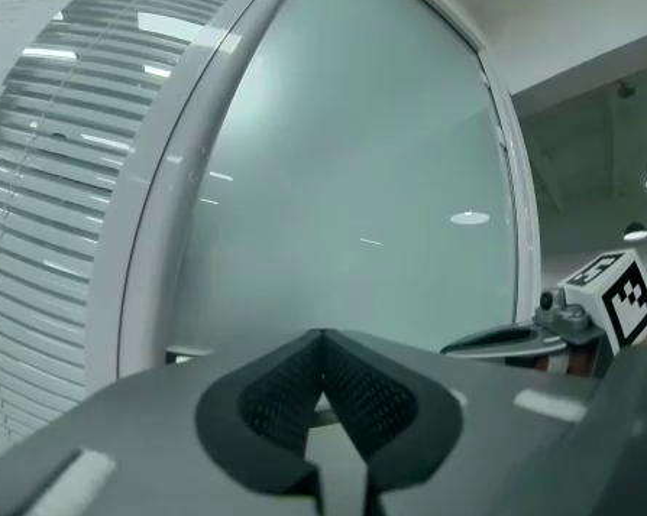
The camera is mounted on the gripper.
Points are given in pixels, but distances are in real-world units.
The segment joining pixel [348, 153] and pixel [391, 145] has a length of 99 millimetres.
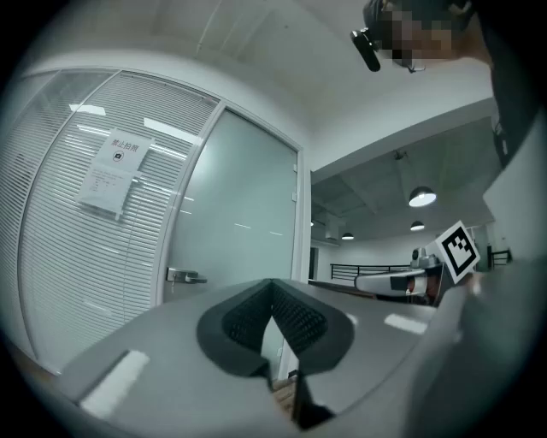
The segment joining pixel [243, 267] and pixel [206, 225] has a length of 317 millimetres.
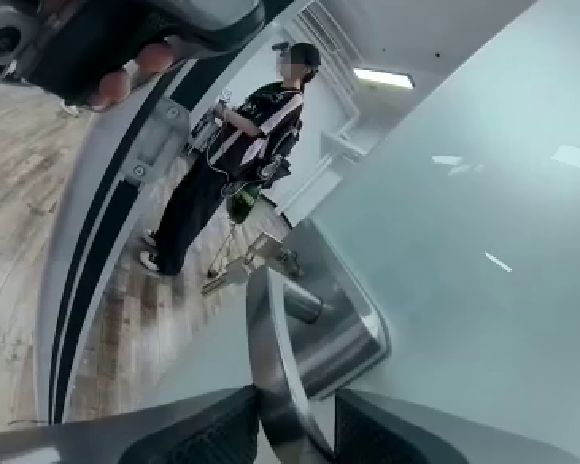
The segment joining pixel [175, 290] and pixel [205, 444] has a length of 1432 millimetres.
